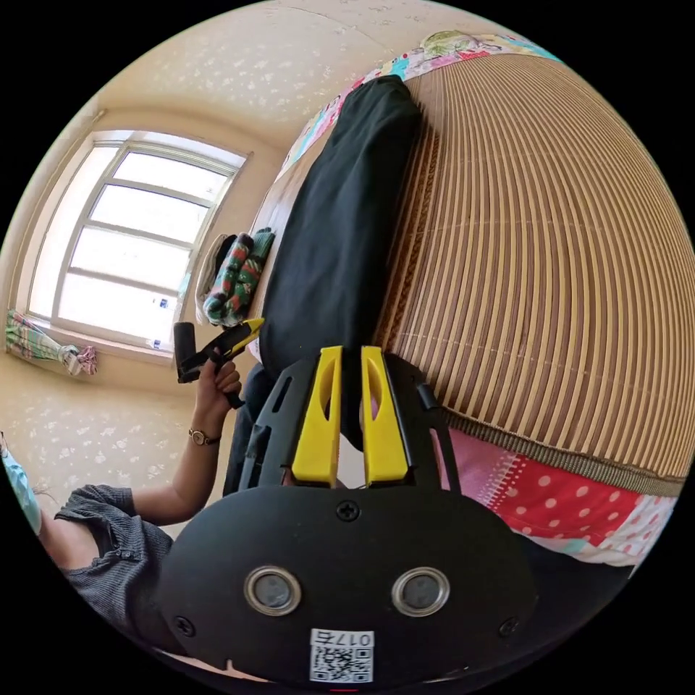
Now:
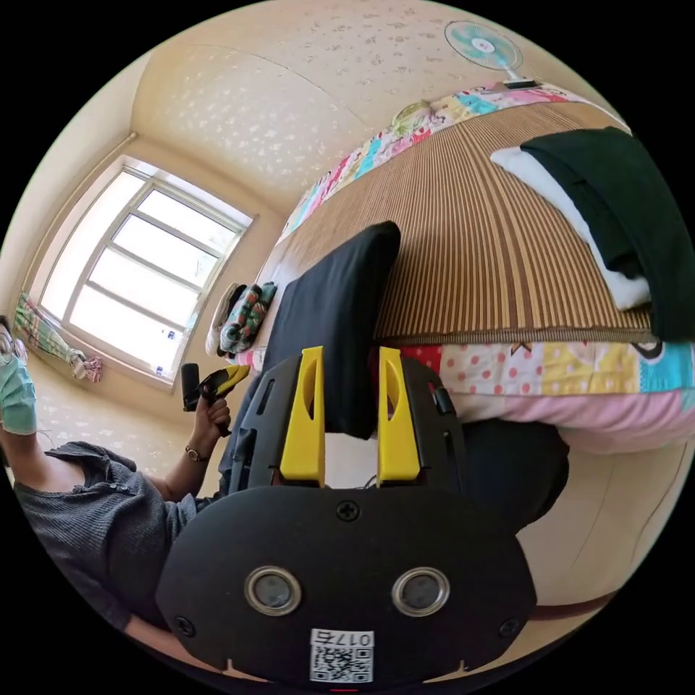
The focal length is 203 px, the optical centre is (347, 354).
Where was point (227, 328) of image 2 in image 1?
[210, 301]
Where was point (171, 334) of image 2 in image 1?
[163, 303]
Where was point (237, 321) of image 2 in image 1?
[221, 289]
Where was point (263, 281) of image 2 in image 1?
[258, 227]
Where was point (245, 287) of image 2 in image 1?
[235, 238]
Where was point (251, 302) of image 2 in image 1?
[239, 260]
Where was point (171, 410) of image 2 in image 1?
[175, 384]
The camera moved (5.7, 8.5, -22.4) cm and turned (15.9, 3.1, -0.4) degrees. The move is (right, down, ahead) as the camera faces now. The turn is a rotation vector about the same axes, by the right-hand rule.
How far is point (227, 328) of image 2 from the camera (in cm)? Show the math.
In image 1: (210, 301)
Lens distortion: too large to triangulate
Estimated depth ≈ 69.7 cm
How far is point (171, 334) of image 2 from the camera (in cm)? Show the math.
In image 1: (163, 303)
Lens distortion: too large to triangulate
Estimated depth ≈ 141.9 cm
